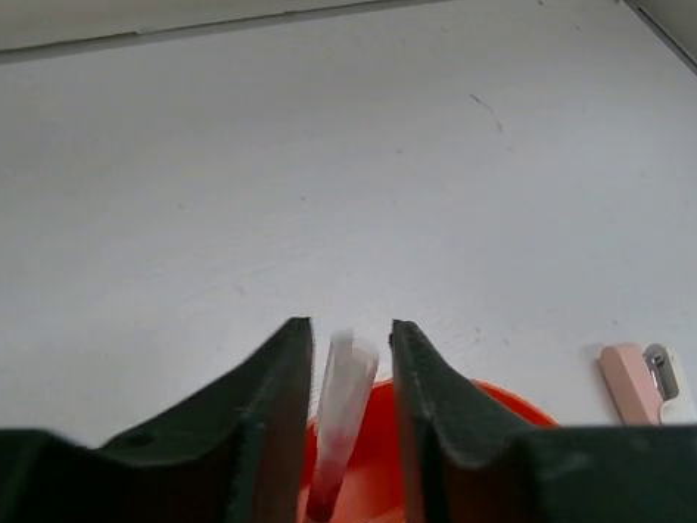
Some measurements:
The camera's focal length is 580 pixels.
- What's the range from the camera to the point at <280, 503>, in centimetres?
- 10.0 cm.
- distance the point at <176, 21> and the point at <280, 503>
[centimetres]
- 42.7 cm.
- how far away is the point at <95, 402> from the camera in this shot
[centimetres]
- 28.3 cm.
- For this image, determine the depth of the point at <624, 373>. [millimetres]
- 333 mm.
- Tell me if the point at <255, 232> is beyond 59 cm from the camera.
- No.
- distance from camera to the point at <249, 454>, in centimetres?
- 7.7 cm.
